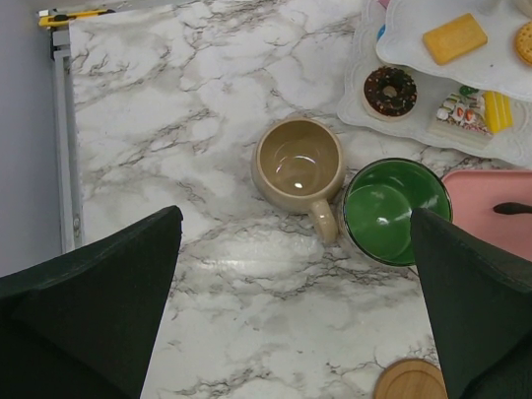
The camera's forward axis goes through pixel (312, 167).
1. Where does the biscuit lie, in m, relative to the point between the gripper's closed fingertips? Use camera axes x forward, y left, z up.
(0.222, -0.145, 0.144)
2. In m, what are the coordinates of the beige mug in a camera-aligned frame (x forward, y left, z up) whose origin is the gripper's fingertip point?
(0.309, 0.012, 0.024)
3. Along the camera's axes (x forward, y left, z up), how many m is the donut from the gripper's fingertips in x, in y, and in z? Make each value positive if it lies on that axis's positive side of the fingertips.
(0.332, -0.104, 0.116)
